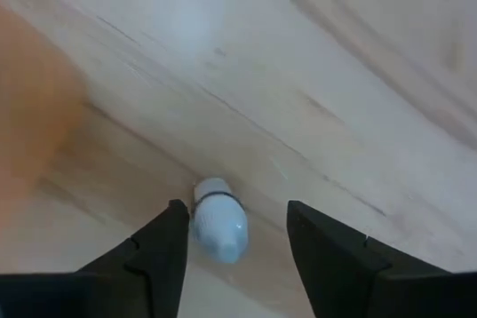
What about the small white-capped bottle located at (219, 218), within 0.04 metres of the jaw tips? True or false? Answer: True.
